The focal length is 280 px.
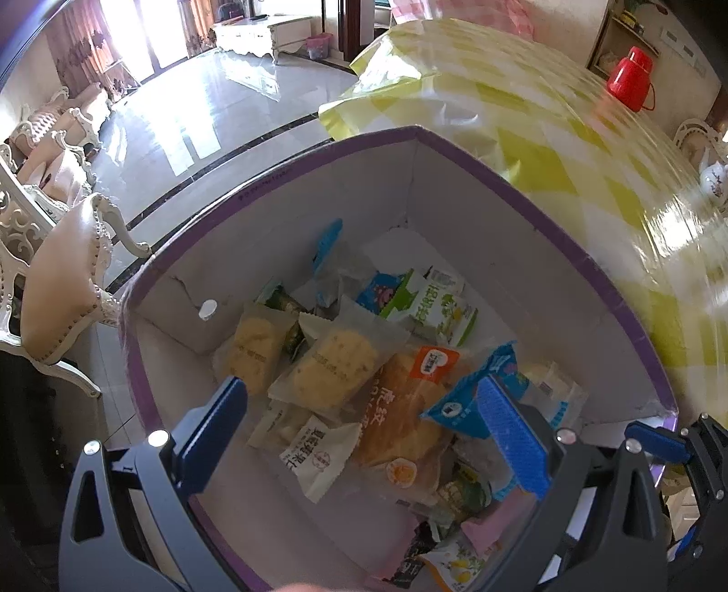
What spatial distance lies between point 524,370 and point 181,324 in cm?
26.3

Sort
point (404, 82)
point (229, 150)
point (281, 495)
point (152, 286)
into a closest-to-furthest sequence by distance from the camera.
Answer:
point (152, 286), point (281, 495), point (404, 82), point (229, 150)

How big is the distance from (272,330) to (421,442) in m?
0.13

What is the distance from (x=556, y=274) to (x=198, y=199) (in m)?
1.47

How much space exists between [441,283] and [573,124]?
250 mm

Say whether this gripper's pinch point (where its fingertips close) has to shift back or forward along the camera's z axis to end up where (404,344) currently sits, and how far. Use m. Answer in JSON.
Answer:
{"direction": "forward", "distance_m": 0.059}

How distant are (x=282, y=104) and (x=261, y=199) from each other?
1.97 metres

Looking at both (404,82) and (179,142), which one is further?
(179,142)

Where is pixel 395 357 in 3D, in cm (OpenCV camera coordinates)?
(2.2, 3.9, 18.7)

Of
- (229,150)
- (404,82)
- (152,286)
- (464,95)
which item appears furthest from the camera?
(229,150)

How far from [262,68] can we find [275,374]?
307.7 cm

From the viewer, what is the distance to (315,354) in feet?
0.57

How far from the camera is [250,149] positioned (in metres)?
1.32

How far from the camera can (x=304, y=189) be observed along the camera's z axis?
180 mm

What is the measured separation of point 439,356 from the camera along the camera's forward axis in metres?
0.17

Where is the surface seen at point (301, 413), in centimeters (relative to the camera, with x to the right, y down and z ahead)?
(-4.4, 8.1, 18.4)

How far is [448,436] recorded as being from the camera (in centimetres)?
16.6

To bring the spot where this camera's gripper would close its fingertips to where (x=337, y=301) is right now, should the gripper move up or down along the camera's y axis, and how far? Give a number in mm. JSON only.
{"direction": "up", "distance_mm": 33}

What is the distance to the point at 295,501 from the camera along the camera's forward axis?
175 mm

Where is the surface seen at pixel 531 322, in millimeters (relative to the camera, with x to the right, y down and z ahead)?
(146, 20, 210)

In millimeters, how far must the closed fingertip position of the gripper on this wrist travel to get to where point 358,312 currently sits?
65

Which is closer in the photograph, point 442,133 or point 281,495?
point 281,495

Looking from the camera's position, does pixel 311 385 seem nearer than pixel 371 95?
Yes

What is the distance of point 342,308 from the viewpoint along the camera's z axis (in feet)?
0.62

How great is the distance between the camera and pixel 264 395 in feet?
0.67

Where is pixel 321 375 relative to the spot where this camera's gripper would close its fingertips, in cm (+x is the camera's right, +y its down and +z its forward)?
(-2.6, 1.3, 3.9)

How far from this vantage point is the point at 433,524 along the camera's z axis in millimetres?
146
